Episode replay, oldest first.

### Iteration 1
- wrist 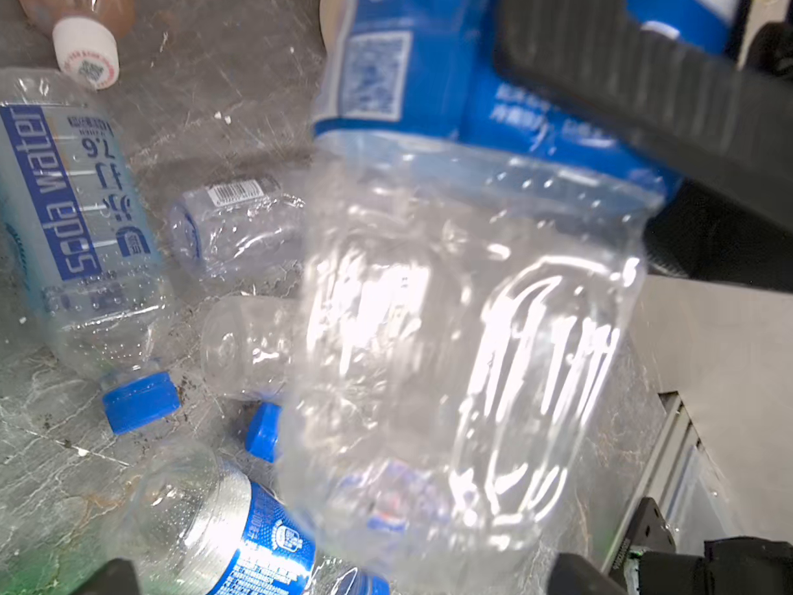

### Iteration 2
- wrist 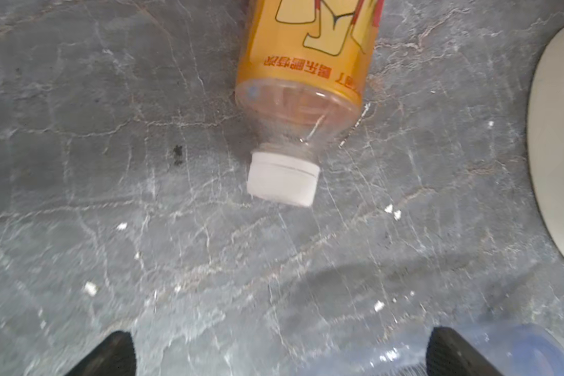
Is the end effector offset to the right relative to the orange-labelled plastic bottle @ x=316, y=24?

nope

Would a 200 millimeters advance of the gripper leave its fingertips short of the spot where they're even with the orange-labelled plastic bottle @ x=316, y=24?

nope

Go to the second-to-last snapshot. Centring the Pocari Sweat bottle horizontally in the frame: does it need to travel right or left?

right

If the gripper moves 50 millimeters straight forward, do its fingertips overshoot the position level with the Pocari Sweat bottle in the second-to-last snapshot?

nope

